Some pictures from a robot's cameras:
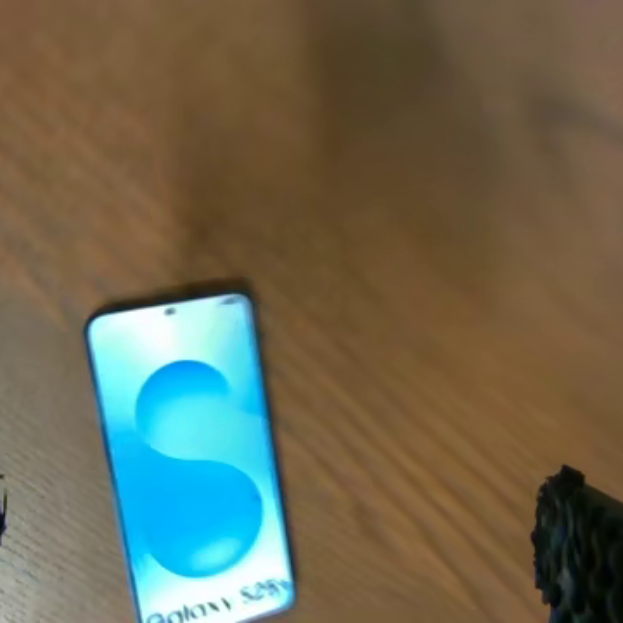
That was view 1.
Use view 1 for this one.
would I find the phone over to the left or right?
left
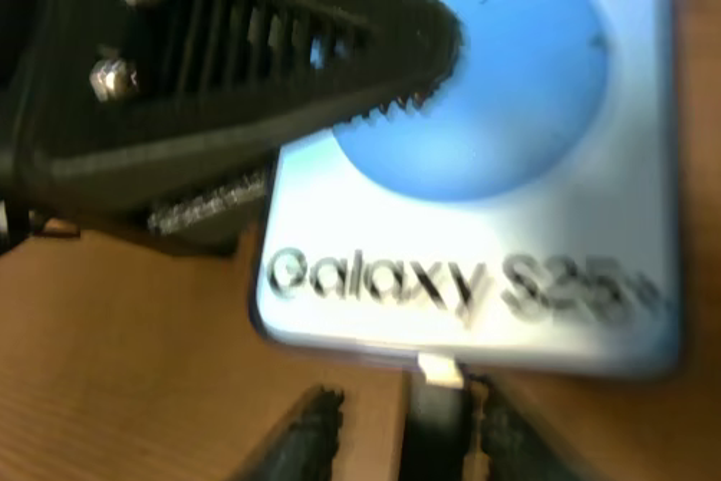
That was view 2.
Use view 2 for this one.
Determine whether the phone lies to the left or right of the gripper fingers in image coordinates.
right
